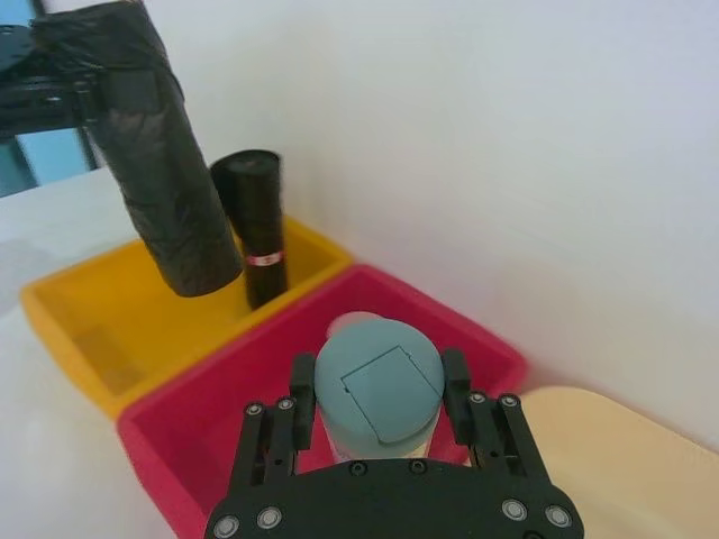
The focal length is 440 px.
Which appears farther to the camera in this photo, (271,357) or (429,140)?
(271,357)

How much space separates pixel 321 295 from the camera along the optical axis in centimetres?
38.6

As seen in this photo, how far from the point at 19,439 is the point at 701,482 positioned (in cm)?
48.5

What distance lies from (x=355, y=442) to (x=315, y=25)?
0.313 m

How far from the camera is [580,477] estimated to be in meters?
0.324

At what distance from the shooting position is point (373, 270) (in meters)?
0.414

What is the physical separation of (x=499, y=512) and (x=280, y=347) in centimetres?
29.2

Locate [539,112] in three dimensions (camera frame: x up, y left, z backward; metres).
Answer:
(0.092, -0.105, -0.258)

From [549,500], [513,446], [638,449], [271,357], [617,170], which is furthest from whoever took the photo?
[271,357]

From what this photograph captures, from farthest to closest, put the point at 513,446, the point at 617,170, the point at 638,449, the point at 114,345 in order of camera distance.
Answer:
the point at 114,345 → the point at 638,449 → the point at 617,170 → the point at 513,446

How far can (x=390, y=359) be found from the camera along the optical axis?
166 mm

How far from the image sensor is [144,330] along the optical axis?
16.89 inches

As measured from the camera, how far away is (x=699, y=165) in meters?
0.217

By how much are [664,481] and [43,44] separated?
42.5 cm

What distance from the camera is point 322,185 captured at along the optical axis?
0.424 metres

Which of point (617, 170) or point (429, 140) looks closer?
point (617, 170)

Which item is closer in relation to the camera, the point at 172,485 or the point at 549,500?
the point at 549,500

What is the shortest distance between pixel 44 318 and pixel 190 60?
0.987 ft

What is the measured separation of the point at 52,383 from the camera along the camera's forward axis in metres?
0.380

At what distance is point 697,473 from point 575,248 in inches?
6.16

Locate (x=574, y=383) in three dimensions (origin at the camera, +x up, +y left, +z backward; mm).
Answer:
(-85, -160, -328)

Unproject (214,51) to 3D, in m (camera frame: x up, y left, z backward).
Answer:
(0.219, 0.147, -0.438)

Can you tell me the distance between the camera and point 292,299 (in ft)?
1.238
